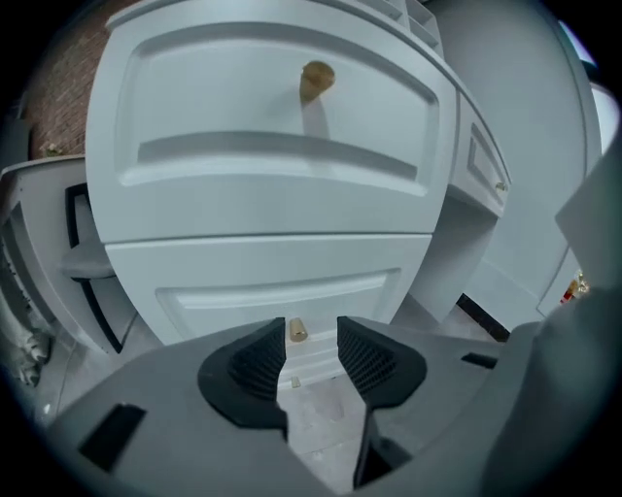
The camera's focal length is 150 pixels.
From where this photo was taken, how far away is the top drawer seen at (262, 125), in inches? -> about 3.1 inches
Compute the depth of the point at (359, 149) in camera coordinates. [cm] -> about 10.4 centimeters
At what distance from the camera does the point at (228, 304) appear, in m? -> about 0.138 meters
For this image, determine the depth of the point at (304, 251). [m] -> about 0.128 meters
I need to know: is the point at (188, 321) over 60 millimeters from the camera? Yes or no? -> yes
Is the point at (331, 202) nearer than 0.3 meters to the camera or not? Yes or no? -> yes
